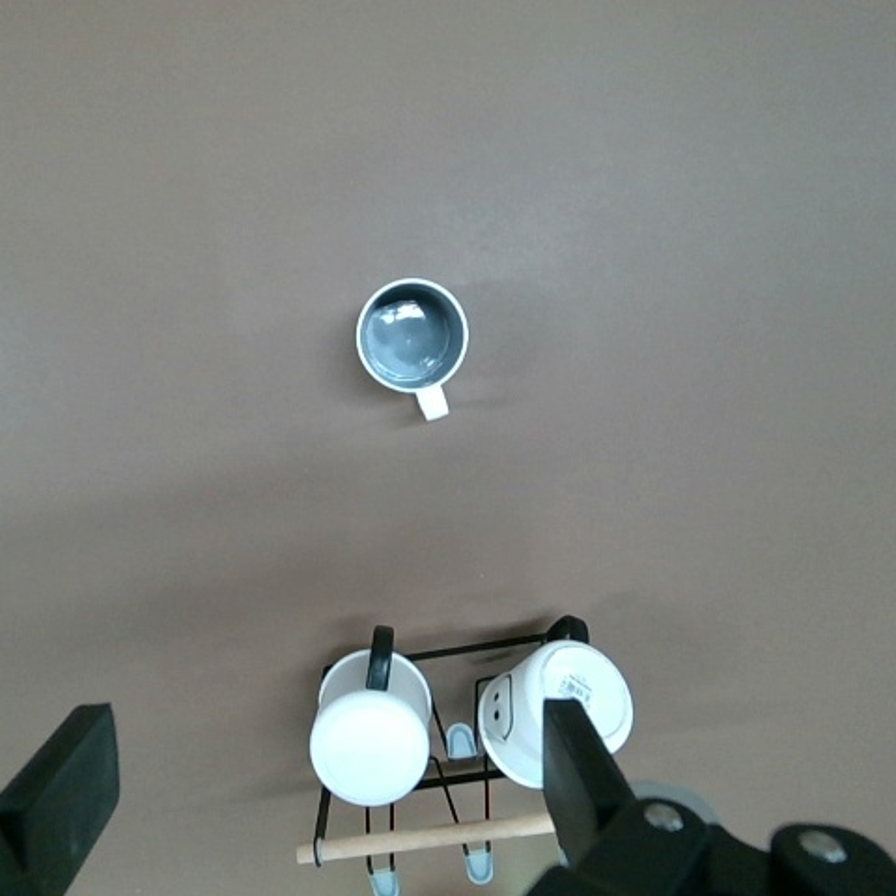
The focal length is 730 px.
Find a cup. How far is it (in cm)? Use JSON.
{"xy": [413, 327], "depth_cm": 60.8}
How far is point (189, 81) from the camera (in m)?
0.588
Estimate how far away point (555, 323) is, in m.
0.614
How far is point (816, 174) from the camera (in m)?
0.588
